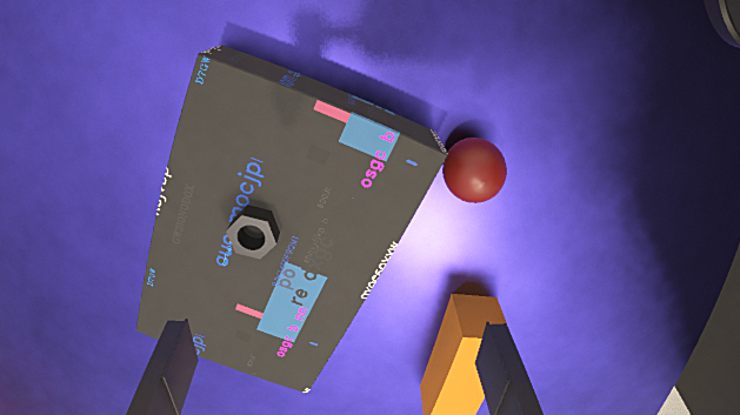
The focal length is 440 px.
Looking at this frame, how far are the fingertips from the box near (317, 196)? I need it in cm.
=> Approx. 12.5 centimeters
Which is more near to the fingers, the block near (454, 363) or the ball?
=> The ball
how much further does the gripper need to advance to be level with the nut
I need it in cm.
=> Approx. 12.0 centimeters
